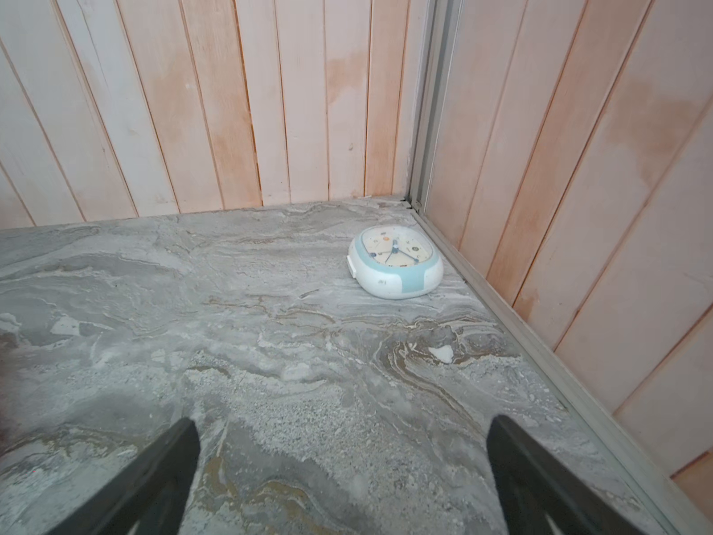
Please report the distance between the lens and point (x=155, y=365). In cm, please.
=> 25.0 centimetres
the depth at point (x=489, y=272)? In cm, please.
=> 43.0 centimetres
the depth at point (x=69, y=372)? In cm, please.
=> 24.1 centimetres
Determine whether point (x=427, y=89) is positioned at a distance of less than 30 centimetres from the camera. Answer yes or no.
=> no
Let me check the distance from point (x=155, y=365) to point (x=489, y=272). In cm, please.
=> 40.6 centimetres
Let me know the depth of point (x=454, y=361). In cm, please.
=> 26.7 centimetres
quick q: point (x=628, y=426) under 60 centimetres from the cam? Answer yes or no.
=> yes
